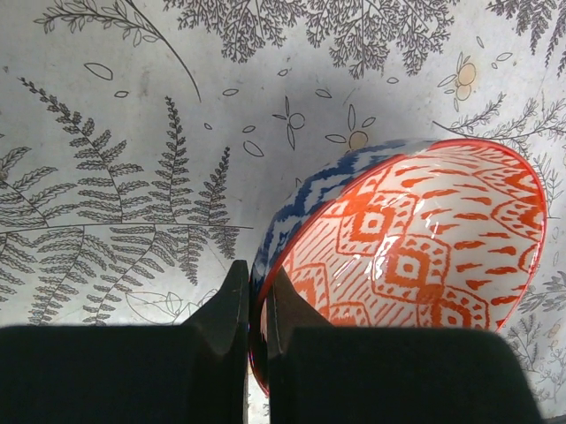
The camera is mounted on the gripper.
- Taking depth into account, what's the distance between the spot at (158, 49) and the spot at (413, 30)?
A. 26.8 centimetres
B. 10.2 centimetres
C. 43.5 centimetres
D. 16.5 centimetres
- B
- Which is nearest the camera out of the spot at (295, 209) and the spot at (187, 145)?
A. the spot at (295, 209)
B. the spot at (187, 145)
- A
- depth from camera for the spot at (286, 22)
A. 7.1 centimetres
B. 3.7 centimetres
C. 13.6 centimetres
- C
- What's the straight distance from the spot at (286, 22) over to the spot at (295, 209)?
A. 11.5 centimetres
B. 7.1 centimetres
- B
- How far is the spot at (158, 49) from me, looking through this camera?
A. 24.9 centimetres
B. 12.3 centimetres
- B
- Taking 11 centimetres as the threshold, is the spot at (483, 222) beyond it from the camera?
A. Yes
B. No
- A
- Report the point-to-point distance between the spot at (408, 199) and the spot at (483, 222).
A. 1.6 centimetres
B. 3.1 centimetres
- B
